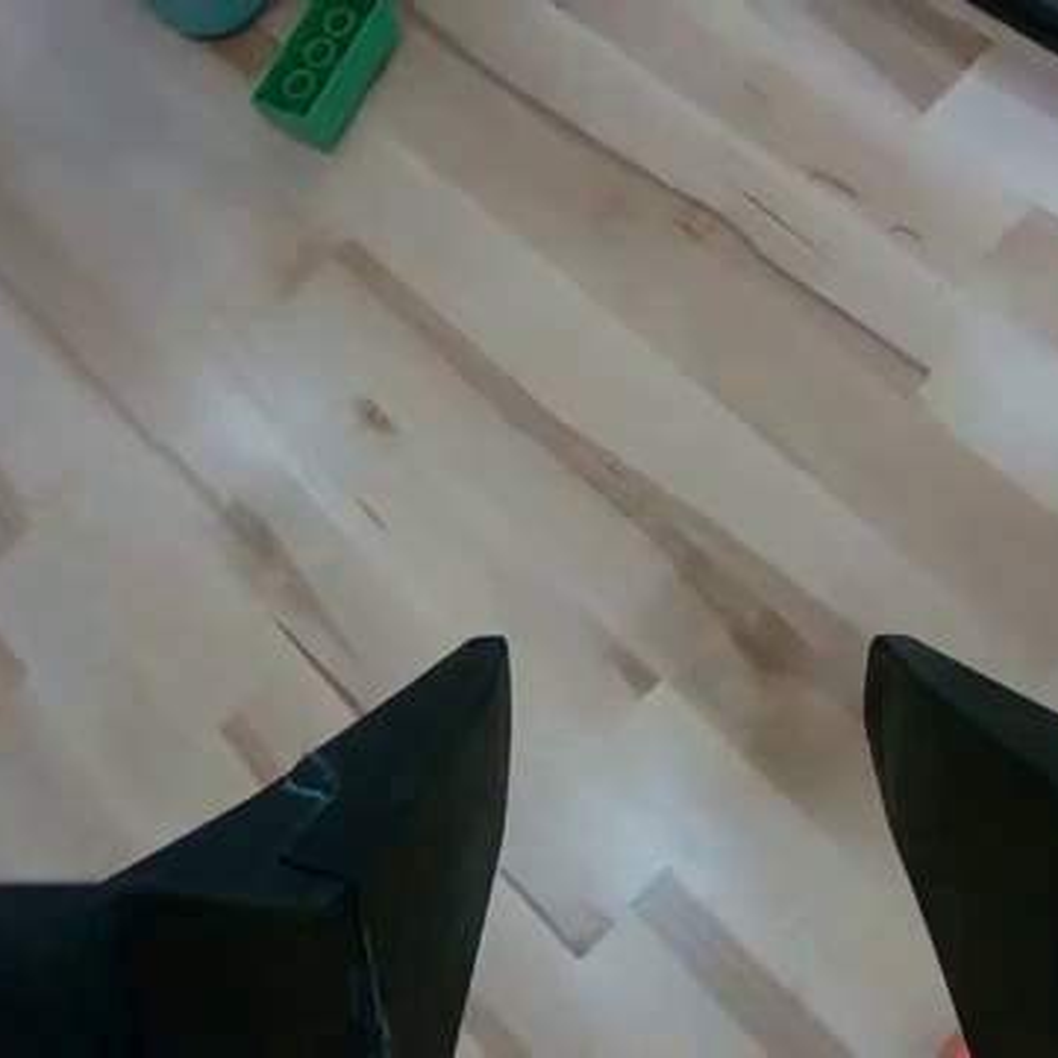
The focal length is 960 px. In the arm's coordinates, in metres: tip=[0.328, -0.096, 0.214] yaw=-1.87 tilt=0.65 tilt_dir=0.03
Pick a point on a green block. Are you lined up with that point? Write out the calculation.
Green block: at (310, 92)
Spot straight below the gripper: (810, 738)
Error right in the image ≈ -0.191 m
Error up in the image ≈ 0.260 m
Image right, in the arm's axes = (cos(yaw), sin(yaw)) = (cos(-1.87), sin(-1.87)) = (-0.295, -0.956)
Image up, in the arm's axes = (-sin(yaw), cos(yaw)) = (0.956, -0.295)
Move = error right × image right + error up × image up = -0.191 × (-0.295, -0.956) + 0.260 × (0.956, -0.295) = (0.305, 0.106) m
Target = tip + move = (0.328, -0.096) + (0.305, 0.106) = (0.633, 0.010) m
Distance to move = √(0.305² + 0.106²) = 0.323 m
Lined up (within 0.02 m)? 0.323 ≥ 0.02, so no
